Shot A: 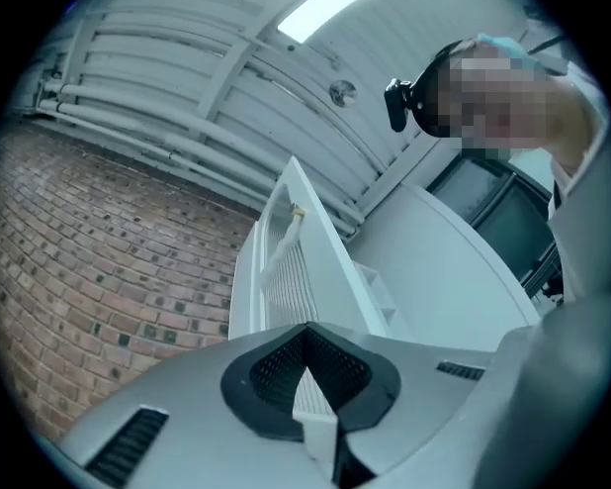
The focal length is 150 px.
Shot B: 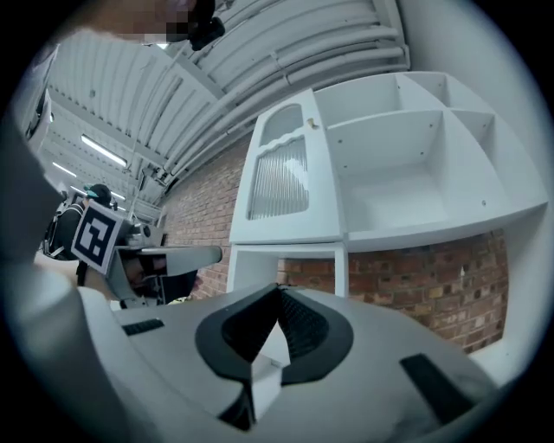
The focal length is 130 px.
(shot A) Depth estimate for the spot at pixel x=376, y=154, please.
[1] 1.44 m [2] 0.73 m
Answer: 1
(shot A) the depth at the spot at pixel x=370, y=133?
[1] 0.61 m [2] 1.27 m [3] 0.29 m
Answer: 2
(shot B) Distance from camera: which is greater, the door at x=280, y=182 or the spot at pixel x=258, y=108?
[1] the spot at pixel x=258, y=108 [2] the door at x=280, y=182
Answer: 1
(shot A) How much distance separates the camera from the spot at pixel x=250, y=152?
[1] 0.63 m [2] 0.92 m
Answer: 2
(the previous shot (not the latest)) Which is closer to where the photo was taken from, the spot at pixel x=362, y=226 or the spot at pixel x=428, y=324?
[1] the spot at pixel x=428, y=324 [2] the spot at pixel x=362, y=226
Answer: 1
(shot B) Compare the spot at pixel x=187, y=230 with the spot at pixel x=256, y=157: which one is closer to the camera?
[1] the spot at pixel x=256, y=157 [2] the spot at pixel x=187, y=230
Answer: 1
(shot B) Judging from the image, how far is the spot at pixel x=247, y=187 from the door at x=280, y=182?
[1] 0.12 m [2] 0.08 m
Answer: 1
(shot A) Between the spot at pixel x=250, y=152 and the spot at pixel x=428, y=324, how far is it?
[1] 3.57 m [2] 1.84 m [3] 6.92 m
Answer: 2
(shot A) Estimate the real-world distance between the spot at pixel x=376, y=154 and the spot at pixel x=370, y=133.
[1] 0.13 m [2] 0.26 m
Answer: 2
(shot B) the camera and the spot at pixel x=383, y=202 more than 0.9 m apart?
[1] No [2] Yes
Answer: 1
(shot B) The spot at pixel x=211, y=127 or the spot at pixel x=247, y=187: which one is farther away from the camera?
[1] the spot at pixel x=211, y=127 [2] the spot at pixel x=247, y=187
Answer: 1
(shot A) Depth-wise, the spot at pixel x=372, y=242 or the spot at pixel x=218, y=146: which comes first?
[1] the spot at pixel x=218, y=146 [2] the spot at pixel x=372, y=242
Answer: 1
